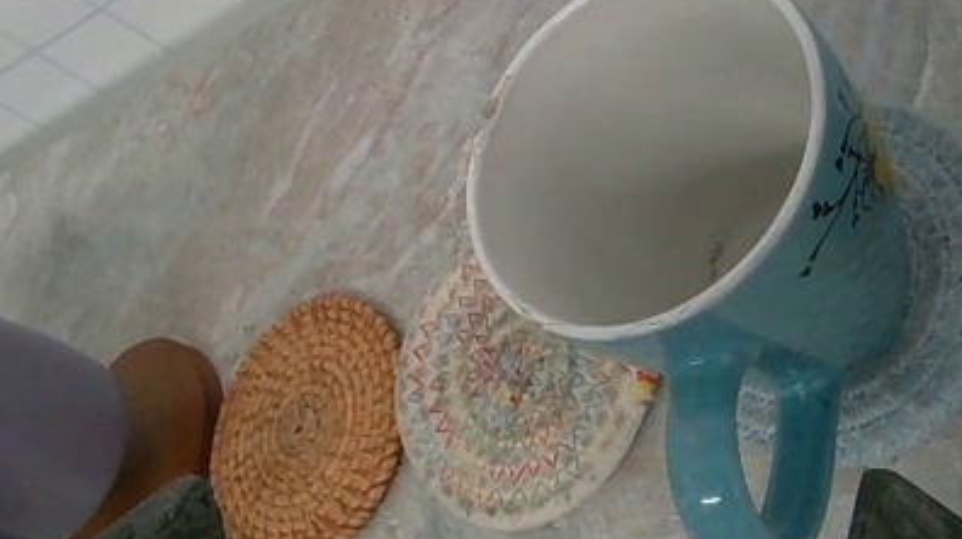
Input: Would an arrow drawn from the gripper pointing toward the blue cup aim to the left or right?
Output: Right.
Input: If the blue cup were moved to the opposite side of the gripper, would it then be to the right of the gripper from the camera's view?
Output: No.
